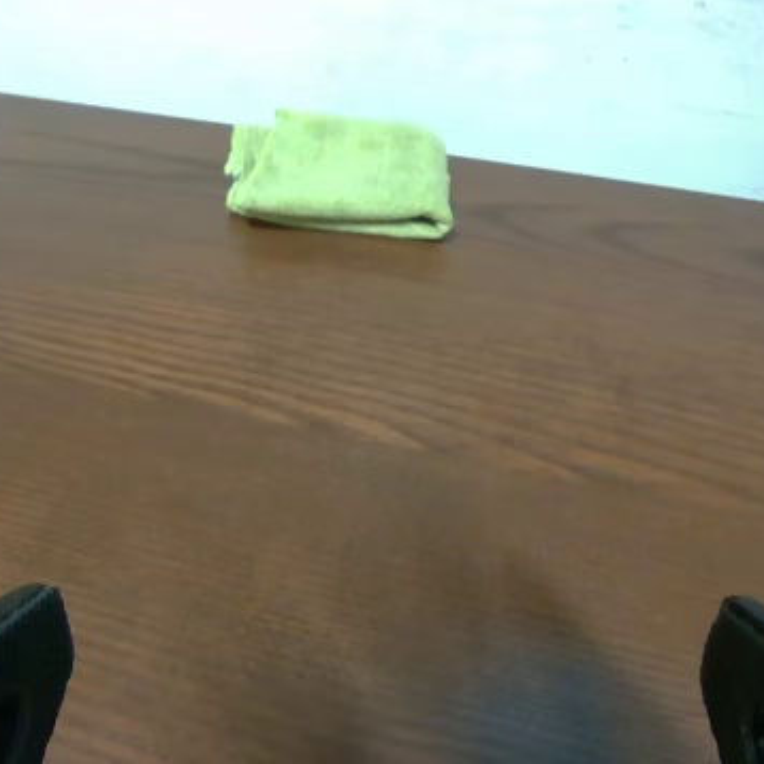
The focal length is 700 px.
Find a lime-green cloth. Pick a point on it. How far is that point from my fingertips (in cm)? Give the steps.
Where the fingertips would meet: at (375, 626), depth ≈ 9.5 cm
Lime-green cloth: at (331, 173), depth ≈ 47.0 cm
Ahead = object depth - fingertip depth = 47.0 - 9.5 = 37.5 cm
Right of the fingertips ≈ -3.3 cm
Down from the fingertips ≈ -17.5 cm
Distance = √(ahead² + right² + down²) = √(37.5² + (-3.3)² + (-17.5)²) = 41.5 cm
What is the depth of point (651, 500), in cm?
30.9
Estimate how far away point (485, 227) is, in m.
0.495
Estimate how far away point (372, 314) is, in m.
0.404
